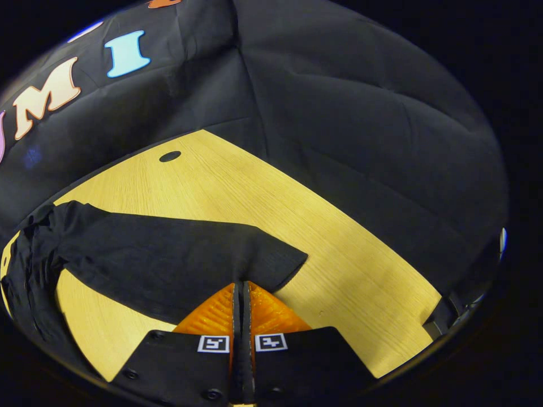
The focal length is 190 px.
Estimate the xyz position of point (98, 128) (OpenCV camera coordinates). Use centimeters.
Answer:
(-58.1, -33.7, 39.0)

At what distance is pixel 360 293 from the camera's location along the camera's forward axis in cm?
14.3

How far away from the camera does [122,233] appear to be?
193 mm

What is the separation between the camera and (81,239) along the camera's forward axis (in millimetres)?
170

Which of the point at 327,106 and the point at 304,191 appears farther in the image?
the point at 327,106

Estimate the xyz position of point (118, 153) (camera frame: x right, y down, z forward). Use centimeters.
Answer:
(-55.6, -24.0, 50.5)

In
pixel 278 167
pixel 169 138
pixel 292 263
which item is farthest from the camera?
pixel 278 167

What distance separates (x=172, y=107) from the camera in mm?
558

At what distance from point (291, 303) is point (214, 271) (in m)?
0.08

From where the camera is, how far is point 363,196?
59.6 cm

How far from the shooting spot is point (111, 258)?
15.6 cm

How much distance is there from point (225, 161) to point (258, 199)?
147mm

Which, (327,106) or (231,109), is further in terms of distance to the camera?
(231,109)

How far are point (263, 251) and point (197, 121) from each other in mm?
714

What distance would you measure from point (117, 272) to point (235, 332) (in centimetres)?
17.5

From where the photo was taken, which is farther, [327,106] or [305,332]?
[327,106]

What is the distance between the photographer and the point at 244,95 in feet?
2.32

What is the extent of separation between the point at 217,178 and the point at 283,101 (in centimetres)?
53.6

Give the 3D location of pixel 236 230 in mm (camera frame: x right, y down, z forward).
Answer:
(-38, 34, 204)

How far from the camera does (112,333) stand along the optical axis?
86 mm

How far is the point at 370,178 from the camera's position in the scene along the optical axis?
0.54 m

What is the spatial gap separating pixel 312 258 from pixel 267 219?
0.254 ft

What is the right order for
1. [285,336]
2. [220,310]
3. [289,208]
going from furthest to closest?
[289,208]
[220,310]
[285,336]
